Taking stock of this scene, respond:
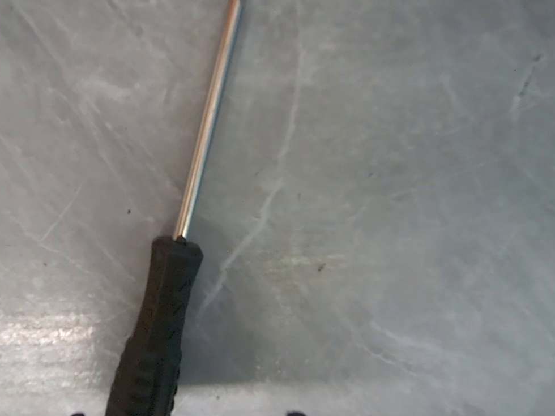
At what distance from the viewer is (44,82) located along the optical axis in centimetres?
9.8

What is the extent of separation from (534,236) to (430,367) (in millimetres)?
52

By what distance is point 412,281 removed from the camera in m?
0.14

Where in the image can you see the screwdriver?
[150,357]

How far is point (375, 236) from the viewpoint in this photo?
13.0cm

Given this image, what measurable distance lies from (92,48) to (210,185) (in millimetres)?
50

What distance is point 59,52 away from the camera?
0.324 ft

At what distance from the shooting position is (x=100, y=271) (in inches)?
4.26

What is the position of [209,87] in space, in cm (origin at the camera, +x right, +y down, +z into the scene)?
(-2.0, -3.3, 11.1)

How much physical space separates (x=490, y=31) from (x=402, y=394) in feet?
0.36

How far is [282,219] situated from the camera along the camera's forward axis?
121mm

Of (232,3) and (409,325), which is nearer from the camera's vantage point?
(232,3)

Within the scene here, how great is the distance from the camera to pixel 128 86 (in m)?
0.10

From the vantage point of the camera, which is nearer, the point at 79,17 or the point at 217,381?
the point at 79,17

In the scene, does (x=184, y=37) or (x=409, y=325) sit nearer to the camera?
(x=184, y=37)

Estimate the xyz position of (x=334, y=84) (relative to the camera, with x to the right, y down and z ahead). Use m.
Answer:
(0.015, -0.034, 0.121)

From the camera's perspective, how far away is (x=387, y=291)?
0.13 meters

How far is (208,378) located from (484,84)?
0.395ft
